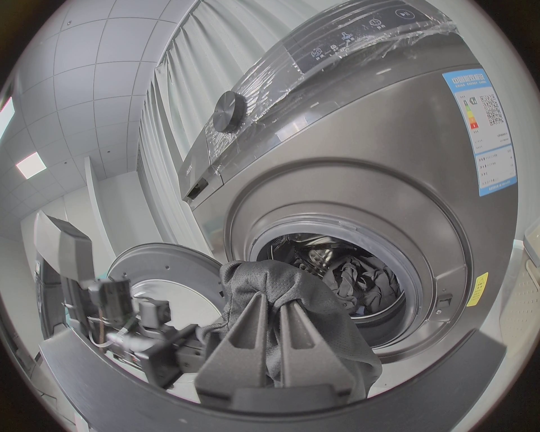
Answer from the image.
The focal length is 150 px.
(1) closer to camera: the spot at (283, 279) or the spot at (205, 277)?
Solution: The spot at (283, 279).
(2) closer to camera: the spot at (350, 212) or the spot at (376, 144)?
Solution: The spot at (376, 144).
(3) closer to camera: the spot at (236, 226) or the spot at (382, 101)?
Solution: The spot at (382, 101).
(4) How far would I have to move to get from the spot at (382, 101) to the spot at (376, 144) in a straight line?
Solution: 3.9 centimetres.
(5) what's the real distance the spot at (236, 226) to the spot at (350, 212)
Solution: 21.2 centimetres.
